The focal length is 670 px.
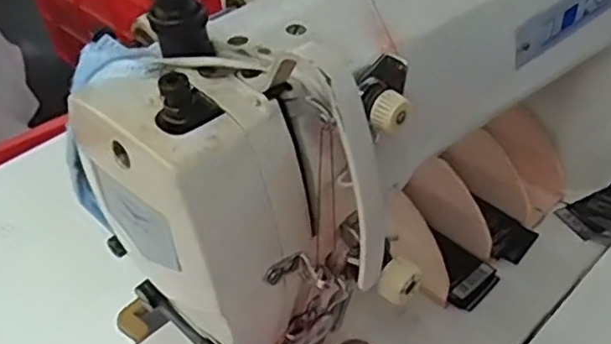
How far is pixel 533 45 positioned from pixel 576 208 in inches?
8.24

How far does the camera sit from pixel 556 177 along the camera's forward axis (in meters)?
0.481

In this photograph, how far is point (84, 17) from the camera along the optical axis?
2.021 m

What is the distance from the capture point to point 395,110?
0.227 meters

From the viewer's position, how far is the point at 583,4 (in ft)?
1.081

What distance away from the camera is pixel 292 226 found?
0.249 m

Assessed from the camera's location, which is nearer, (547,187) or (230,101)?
(230,101)

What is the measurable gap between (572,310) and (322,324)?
7.37 inches

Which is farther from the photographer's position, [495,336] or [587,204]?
[587,204]

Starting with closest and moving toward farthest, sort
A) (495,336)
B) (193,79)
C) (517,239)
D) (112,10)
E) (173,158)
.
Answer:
1. (173,158)
2. (193,79)
3. (495,336)
4. (517,239)
5. (112,10)

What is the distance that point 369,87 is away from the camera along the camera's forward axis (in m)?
0.238

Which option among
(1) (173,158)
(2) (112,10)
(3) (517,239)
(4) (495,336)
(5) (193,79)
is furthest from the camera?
(2) (112,10)

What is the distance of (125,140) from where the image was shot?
0.224 m

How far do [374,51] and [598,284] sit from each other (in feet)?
0.881

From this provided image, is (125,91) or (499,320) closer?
(125,91)

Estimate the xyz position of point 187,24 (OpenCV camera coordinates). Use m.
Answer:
(-0.040, -0.050, 0.238)

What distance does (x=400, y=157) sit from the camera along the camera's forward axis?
269 millimetres

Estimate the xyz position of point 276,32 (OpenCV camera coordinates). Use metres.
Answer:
(-0.011, -0.053, 0.259)

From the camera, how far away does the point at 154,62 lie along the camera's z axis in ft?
0.796

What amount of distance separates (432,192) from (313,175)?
0.701ft

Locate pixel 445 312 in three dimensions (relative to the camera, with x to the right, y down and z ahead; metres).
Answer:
(0.089, 0.089, 0.414)

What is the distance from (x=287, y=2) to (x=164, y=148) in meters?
0.097

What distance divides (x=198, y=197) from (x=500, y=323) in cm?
26.4
